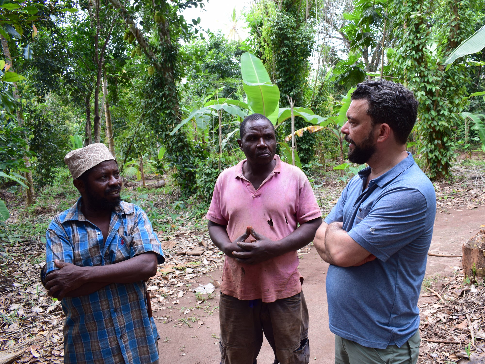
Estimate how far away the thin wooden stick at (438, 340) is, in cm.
267.4
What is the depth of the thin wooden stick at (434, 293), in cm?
339.8
